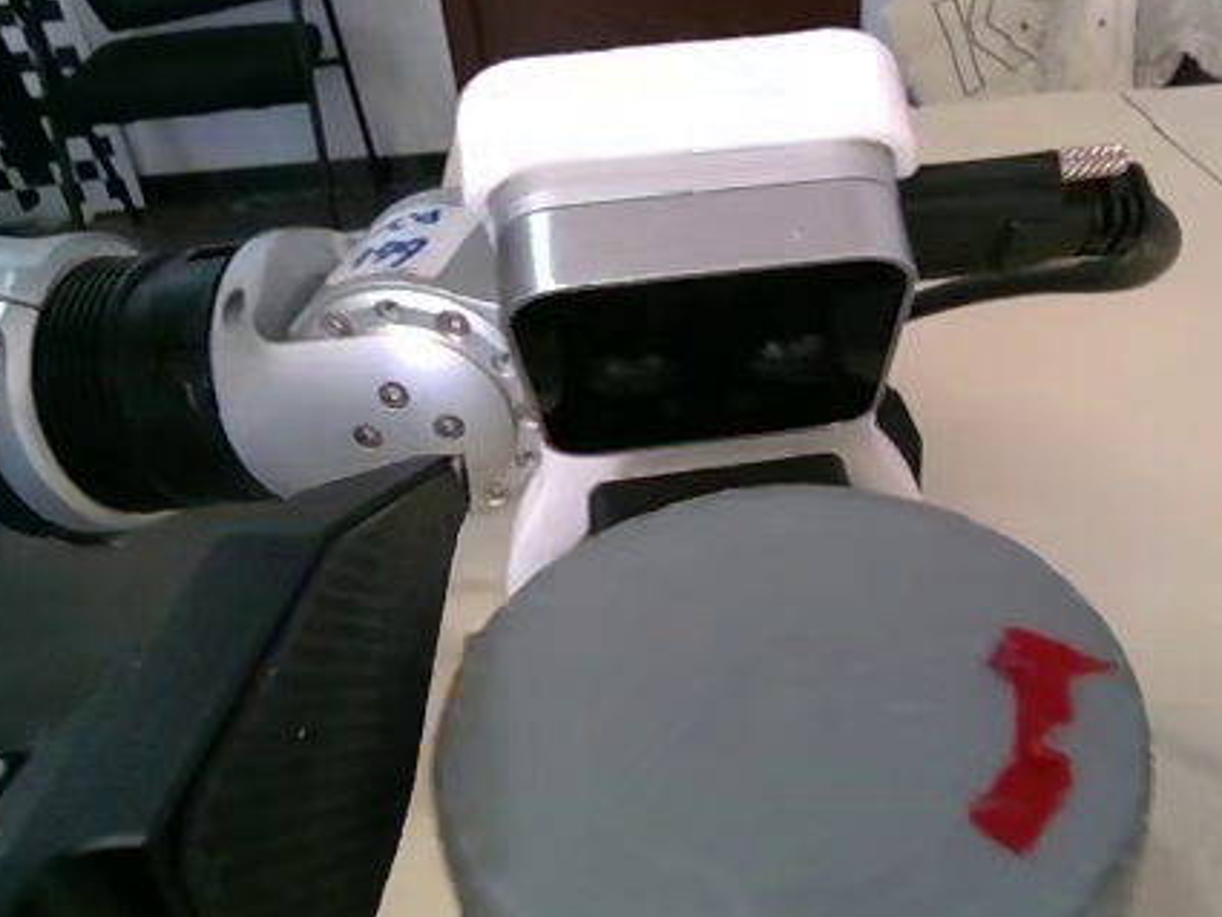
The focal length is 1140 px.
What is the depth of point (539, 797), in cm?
7.2
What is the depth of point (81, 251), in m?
0.242
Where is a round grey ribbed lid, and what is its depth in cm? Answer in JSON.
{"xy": [723, 737], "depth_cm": 7.2}
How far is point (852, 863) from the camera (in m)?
0.065
